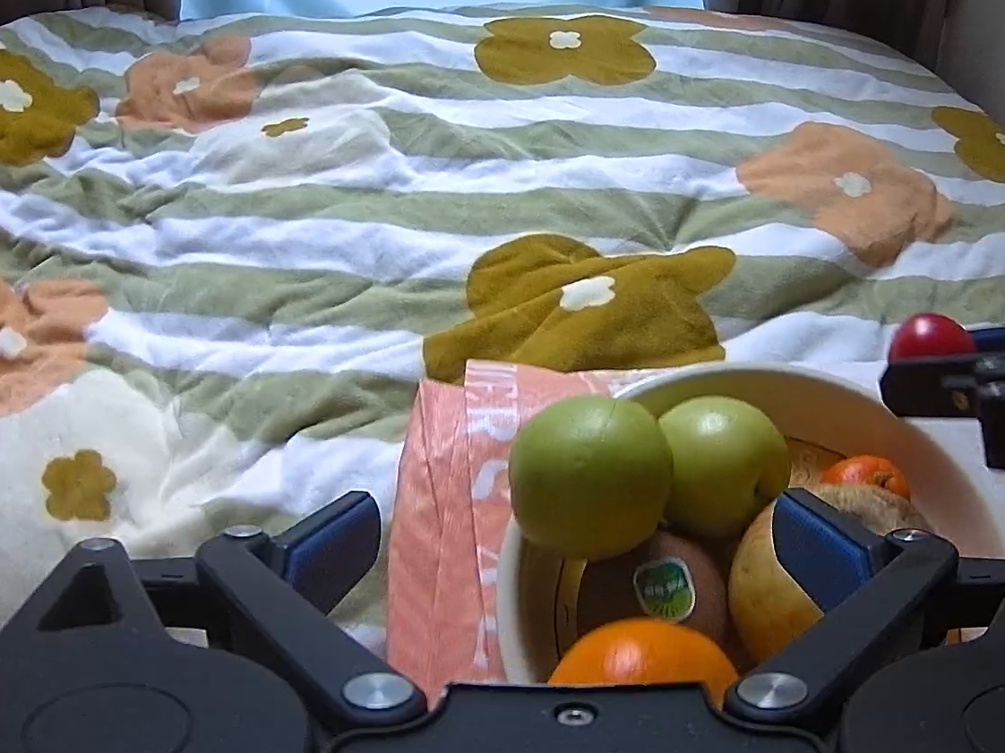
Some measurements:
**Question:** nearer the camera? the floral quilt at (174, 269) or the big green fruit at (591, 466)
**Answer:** big green fruit

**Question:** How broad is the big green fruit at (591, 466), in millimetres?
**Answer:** 49

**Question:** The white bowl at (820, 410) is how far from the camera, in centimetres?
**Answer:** 27.0

